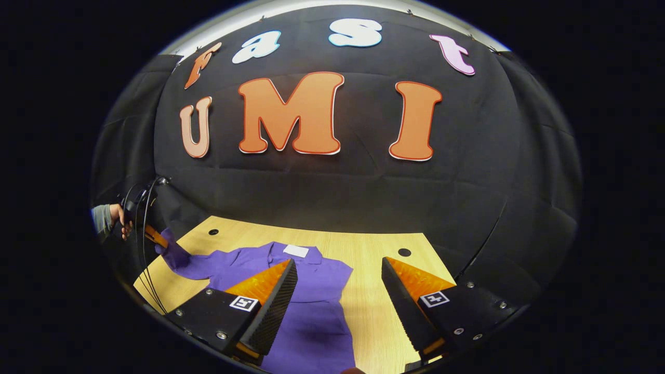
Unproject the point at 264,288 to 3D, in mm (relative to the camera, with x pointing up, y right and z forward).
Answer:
(-75, -48, 91)

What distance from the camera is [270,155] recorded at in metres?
0.52

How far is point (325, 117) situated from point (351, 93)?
0.376 feet

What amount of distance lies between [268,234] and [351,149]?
520 mm

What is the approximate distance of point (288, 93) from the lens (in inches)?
15.79

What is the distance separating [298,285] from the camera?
40.1cm

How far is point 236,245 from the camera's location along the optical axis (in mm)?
560

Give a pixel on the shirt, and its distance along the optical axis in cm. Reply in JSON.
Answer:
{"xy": [311, 290], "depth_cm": 38.6}

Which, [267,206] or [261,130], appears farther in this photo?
[267,206]

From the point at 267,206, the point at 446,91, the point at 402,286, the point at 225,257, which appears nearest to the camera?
the point at 402,286

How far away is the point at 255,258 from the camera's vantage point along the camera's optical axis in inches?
19.14

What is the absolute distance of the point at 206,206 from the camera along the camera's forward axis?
685mm

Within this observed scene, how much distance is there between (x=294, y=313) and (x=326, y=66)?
2.477ft

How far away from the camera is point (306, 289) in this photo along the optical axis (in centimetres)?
39.0

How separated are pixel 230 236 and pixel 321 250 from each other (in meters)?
0.41

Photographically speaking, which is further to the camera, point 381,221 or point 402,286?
point 381,221

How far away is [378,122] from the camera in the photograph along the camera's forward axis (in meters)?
0.44

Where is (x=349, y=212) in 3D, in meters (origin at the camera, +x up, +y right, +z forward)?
(-0.087, 0.062, 0.639)

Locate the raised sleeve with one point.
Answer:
[174, 254]
